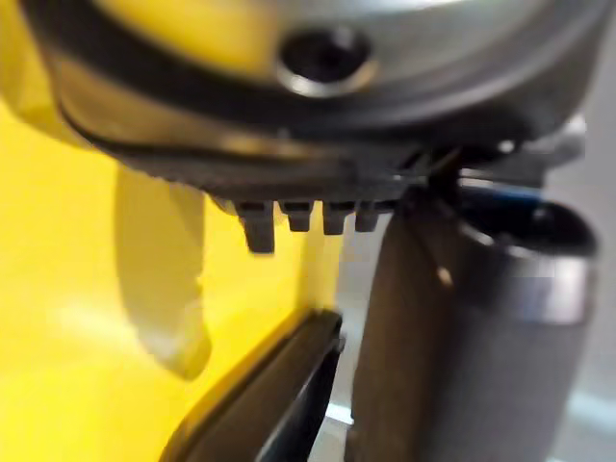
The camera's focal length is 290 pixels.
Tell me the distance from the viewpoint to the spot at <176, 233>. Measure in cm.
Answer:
11.4 cm
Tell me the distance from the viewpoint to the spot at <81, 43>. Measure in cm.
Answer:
4.0 cm
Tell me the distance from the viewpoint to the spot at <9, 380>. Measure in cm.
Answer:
6.8 cm
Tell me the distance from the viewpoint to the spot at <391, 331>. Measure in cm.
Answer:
6.0 cm
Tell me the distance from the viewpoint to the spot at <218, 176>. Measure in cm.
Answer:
6.3 cm
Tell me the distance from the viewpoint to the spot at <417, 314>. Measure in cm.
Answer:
5.2 cm
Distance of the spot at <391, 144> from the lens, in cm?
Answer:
5.0 cm
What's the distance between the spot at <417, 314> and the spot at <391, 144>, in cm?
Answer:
3.0 cm
